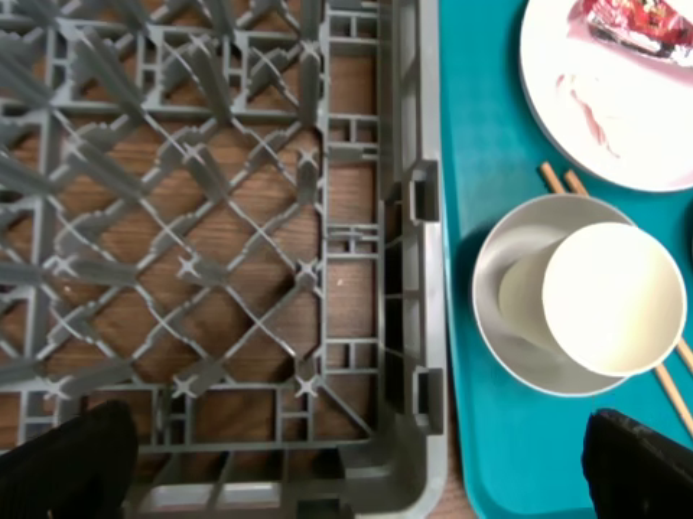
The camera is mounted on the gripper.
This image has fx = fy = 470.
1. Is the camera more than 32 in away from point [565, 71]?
no
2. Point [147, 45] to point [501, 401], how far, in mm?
326 mm
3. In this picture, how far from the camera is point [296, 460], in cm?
28.5 cm
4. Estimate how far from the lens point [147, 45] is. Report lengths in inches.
11.8 in
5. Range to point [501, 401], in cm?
31.0 cm
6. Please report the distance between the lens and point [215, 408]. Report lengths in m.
0.291 m
